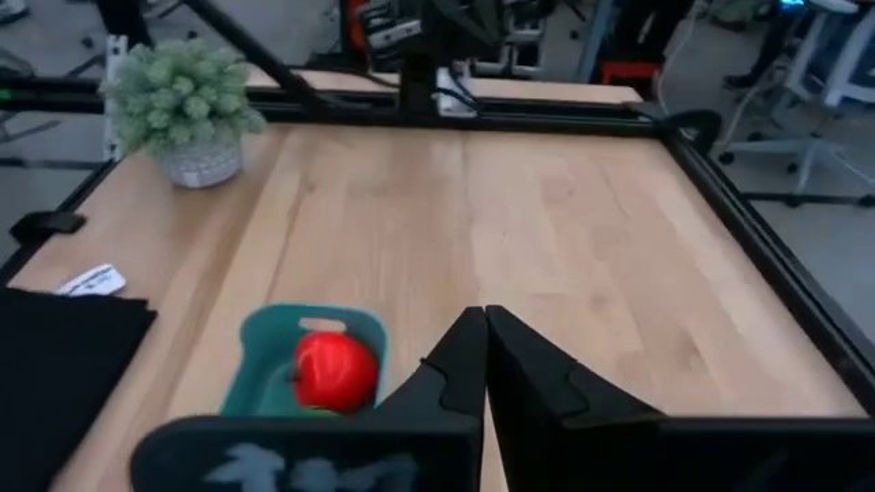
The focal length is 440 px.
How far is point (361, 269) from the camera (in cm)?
42.3
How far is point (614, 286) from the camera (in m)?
0.427
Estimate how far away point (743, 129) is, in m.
2.412
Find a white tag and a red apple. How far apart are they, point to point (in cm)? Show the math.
White tag: pixel (101, 280), depth: about 38.5 cm
Red apple: pixel (335, 369), depth: about 28.9 cm
Offset in the image plane: about 23.5 cm
Depth offset = 38.5 - 28.9 = 9.6 cm
Total distance = sqrt(offset in the image plane^2 + depth offset^2) = sqrt(23.5^2 + 9.6^2) = 25.4 cm
